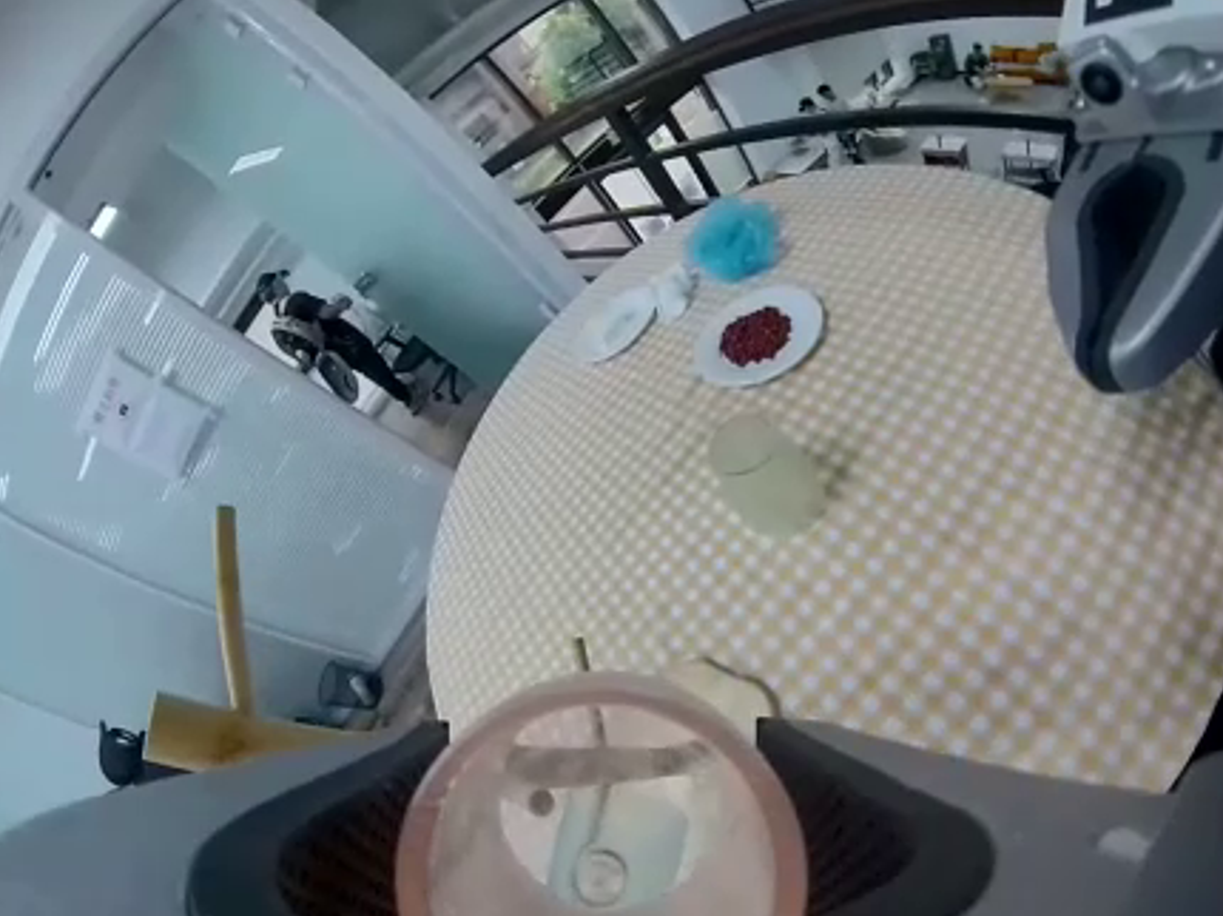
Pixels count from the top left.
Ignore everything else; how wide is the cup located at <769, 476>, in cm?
6.9 centimeters
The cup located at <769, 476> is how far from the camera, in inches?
11.7 inches
